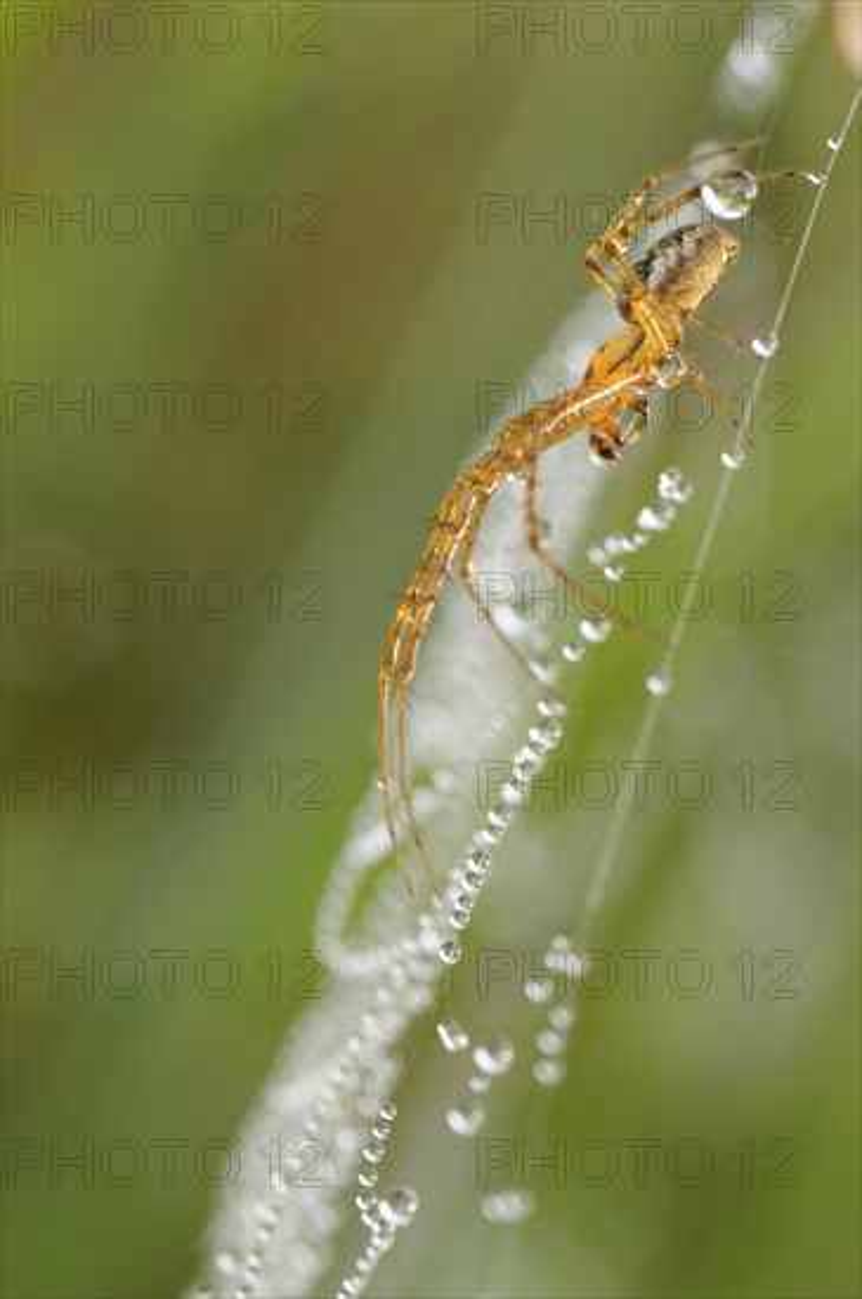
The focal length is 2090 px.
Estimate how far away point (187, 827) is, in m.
0.092
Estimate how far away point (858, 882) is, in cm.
7.8
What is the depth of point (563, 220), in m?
0.095
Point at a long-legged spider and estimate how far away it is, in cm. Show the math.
Position in the image: (556, 419)
Edges: (386, 823), (740, 149)
Size in the image = √((740 − 386)² + (823 − 149)²) = 761 px
Real size ≈ 2.4 cm
Distance from the camera = focal length × real size / size in the image = 2090 × 2.4 / 761 = 6.6 cm
